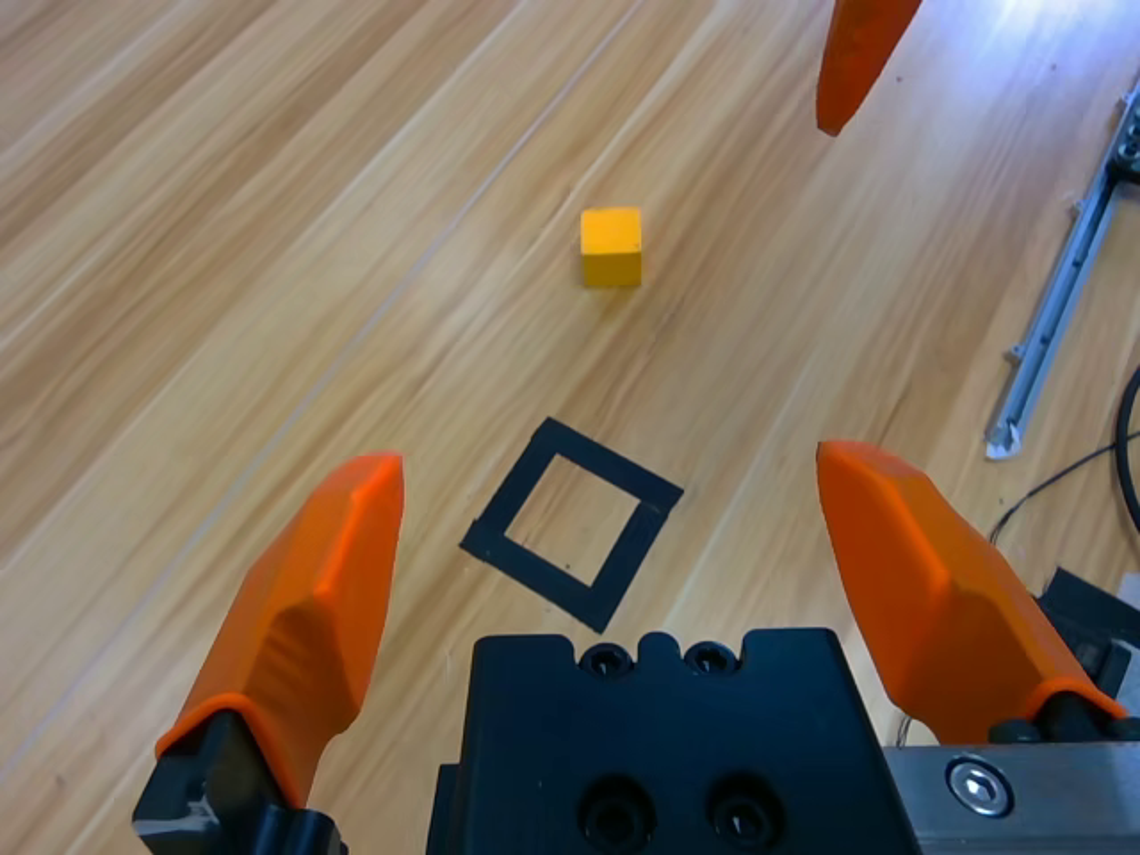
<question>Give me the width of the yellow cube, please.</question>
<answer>4.1 cm.</answer>
